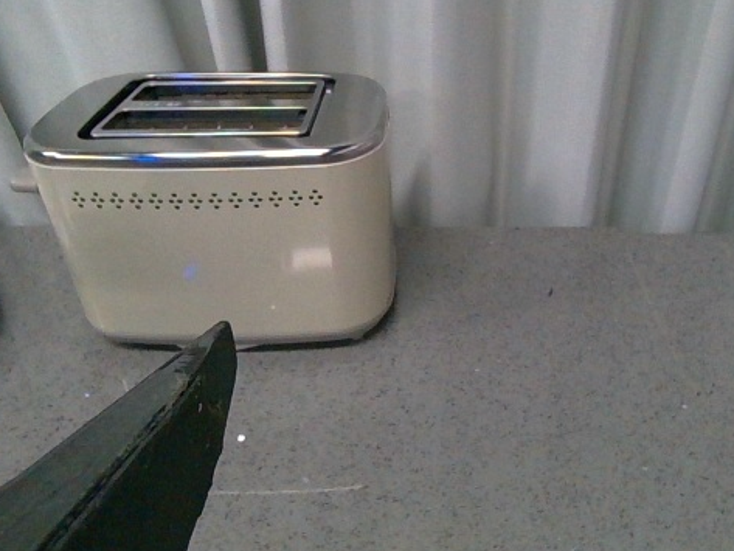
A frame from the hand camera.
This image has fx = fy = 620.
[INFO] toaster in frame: yes
